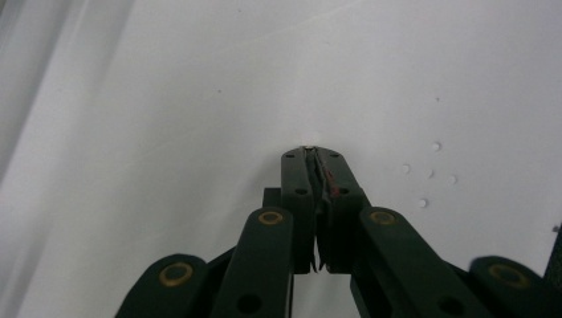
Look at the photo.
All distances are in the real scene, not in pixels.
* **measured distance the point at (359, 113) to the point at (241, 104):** 0.045 m
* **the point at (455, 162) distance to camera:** 0.112 m
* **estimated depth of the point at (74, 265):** 0.108 m
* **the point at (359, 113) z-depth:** 0.110 m
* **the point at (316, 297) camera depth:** 0.110 m
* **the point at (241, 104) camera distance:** 0.108 m
